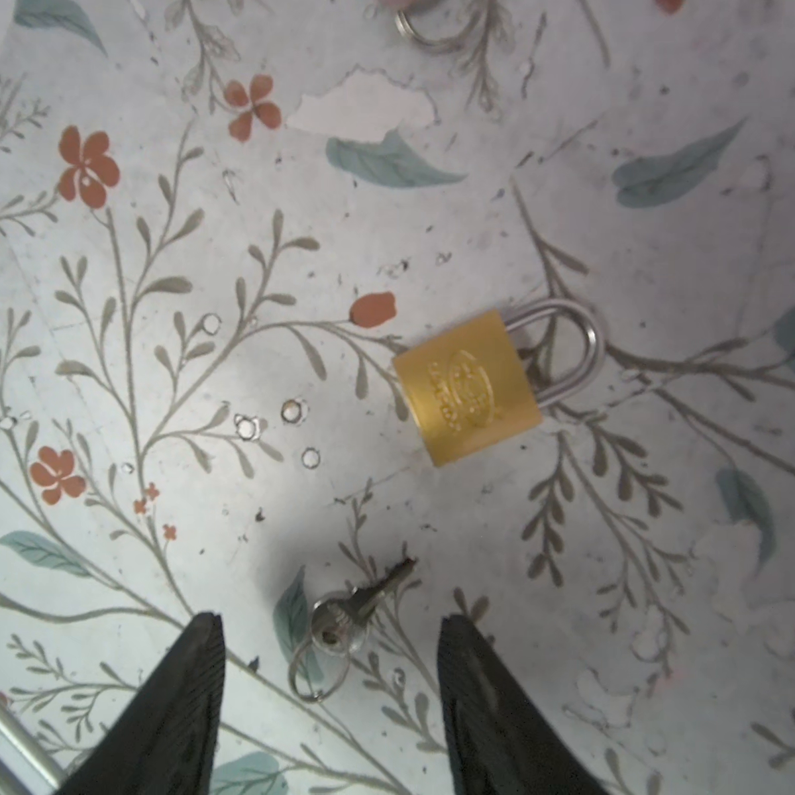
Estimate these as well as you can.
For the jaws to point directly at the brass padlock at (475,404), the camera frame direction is up.
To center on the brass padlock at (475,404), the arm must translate right.
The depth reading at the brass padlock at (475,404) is 93 mm.
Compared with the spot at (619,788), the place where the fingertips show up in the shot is higher.
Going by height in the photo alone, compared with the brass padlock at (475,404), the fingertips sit lower.
